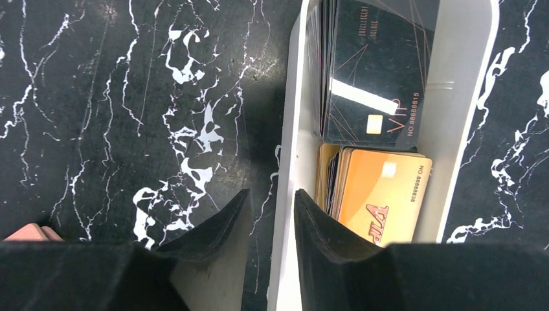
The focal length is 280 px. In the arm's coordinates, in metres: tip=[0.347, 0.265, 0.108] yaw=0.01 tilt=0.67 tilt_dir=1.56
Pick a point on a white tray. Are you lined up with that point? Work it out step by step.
White tray: at (467, 22)
Going straight down, the gripper lands at: (269, 159)
Error right in the picture ≈ 0.110 m
Error up in the picture ≈ 0.092 m
Picture right, in the arm's axes = (cos(yaw), sin(yaw)) = (cos(0.01), sin(0.01)) = (1.000, 0.010)
Picture up, in the arm's axes = (-sin(yaw), cos(yaw)) = (-0.010, 1.000)
Move = error right × picture right + error up × picture up = 0.110 × (1.000, 0.010) + 0.092 × (-0.010, 1.000) = (0.109, 0.093) m
Goal = tip + move = (0.347, 0.265) + (0.109, 0.093) = (0.456, 0.358) m
Length of the move = √(0.109² + 0.093²) = 0.143 m
Lined up (within 0.02 m)? 0.143 ≥ 0.02, so no
